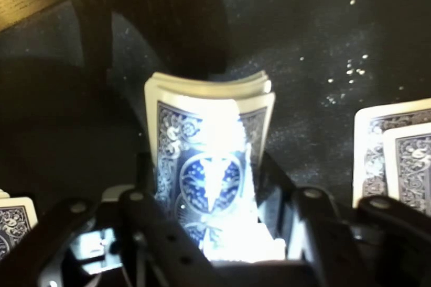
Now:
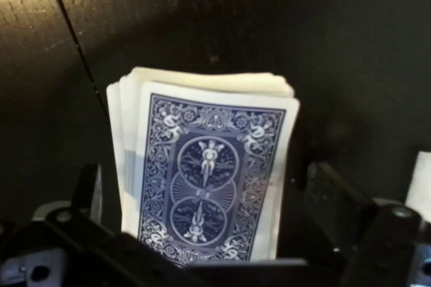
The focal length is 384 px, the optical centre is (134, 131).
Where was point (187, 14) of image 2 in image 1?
out of view
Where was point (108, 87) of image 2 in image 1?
out of view
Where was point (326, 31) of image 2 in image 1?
[34, 152]
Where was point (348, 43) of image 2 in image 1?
[52, 158]
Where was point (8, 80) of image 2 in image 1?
out of view
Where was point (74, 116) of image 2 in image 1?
out of view
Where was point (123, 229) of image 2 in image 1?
out of view
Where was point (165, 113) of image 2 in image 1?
out of view
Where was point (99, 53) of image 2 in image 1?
out of view
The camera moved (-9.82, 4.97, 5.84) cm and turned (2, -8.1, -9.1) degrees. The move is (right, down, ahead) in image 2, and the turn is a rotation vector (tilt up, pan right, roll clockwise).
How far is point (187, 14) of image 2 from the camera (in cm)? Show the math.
In image 1: out of view, so can't triangulate
Estimated depth: about 15.4 cm
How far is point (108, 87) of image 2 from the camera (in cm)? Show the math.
In image 1: out of view, so can't triangulate
Estimated depth: about 17.1 cm
